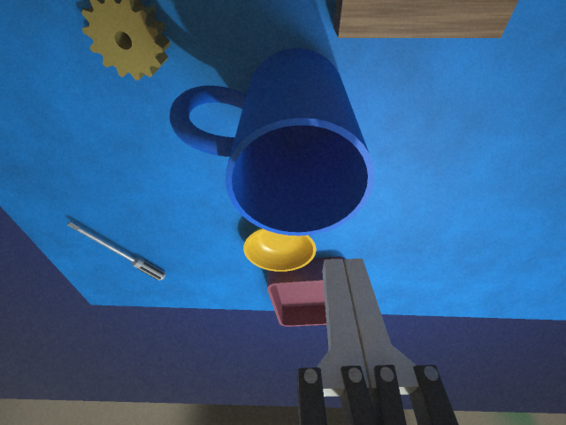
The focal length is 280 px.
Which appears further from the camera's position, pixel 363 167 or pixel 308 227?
pixel 308 227

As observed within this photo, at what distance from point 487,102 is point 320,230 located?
16.5 cm

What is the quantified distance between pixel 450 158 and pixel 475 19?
0.372ft

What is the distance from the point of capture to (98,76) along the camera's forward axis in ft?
0.642

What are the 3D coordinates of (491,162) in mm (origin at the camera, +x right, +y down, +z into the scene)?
(180, -43, 240)

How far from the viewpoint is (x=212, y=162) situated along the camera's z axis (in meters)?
0.245

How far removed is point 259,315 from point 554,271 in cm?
177.6

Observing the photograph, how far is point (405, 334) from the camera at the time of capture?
2.110m

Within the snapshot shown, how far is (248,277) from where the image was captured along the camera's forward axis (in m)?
0.372

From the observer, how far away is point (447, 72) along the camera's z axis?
19.0 centimetres

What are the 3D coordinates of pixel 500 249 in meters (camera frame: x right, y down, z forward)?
(0.252, 0.042, 0.323)

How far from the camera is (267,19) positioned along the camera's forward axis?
6.72 inches

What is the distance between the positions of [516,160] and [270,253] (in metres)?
0.248

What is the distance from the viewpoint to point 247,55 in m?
0.185

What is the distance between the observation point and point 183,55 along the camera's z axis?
185 millimetres

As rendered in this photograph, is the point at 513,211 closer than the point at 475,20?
No

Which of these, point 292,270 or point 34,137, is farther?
point 292,270
